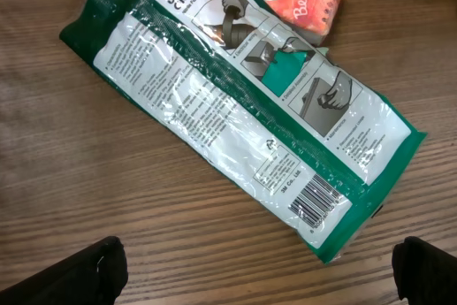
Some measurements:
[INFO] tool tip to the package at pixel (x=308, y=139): 14 cm
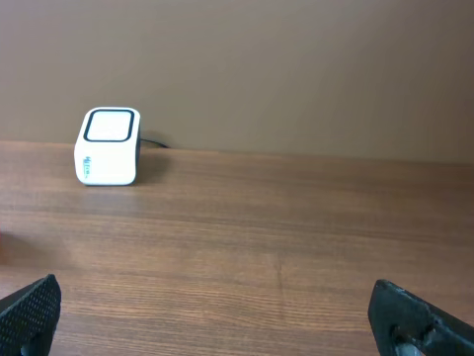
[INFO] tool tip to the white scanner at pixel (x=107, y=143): 43 cm
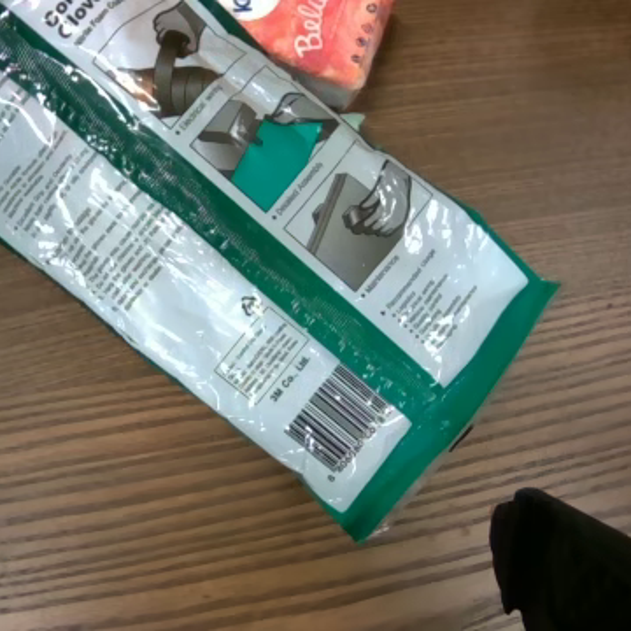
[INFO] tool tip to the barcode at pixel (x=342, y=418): 14 cm
